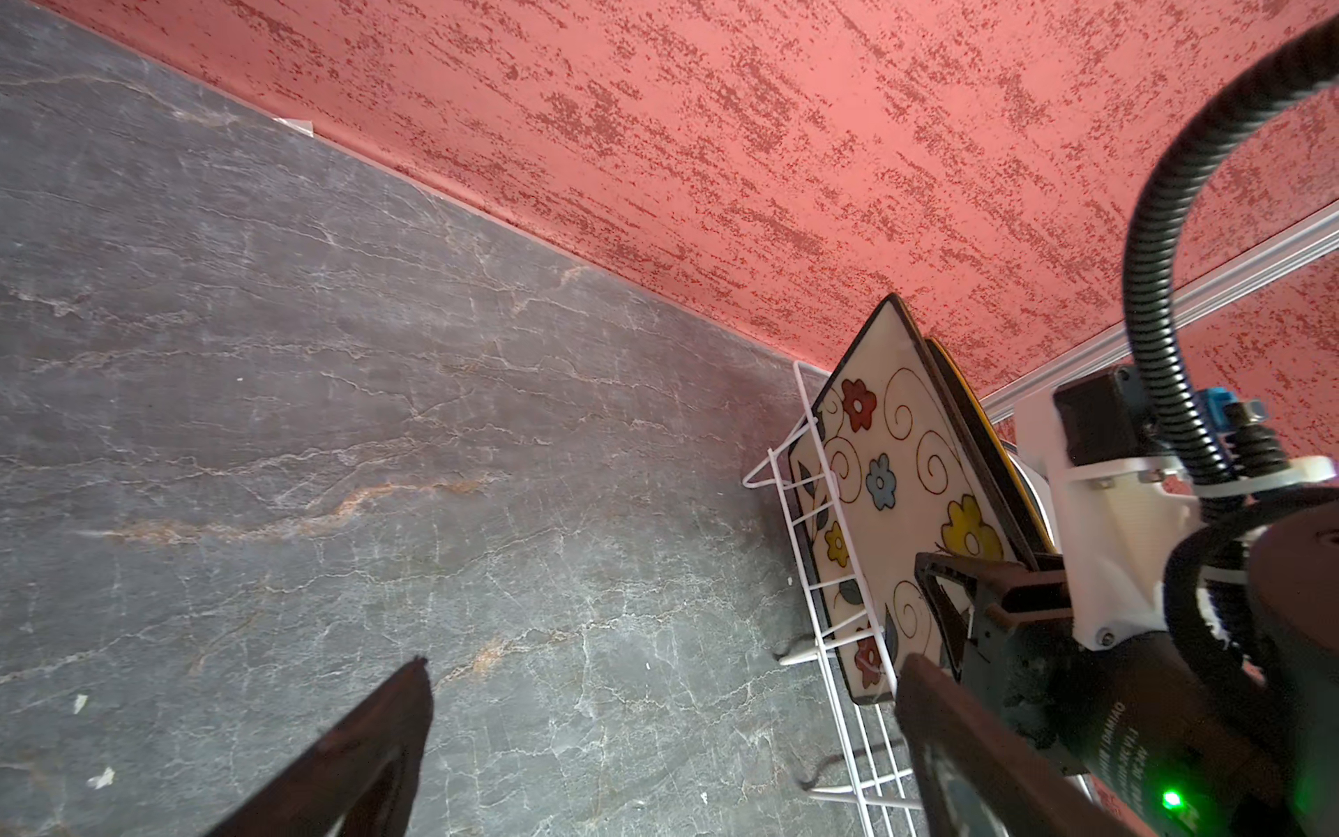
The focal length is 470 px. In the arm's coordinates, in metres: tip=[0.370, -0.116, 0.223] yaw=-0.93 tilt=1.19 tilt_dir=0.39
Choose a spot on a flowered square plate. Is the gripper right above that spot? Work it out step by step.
Flowered square plate: pixel (918, 489)
Going straight down, the gripper lands at: (431, 759)
Gap right in the image ≈ 0.221 m
Gap up in the image ≈ 0.129 m
Image right, in the arm's axes = (cos(yaw), sin(yaw)) = (cos(-0.93), sin(-0.93)) = (0.598, -0.802)
Image up, in the arm's axes = (-sin(yaw), cos(yaw)) = (0.802, 0.598)
Move = gap right * image right + gap up * image up = 0.221 * (0.598, -0.802) + 0.129 * (0.802, 0.598) = (0.236, -0.100) m
Target = tip + move = (0.370, -0.116) + (0.236, -0.100) = (0.606, -0.216) m
Length of the move = sqrt(0.236^2 + (-0.100)^2) = 0.256 m
Lined up (within 0.02 m)? 0.256 >= 0.02, so no
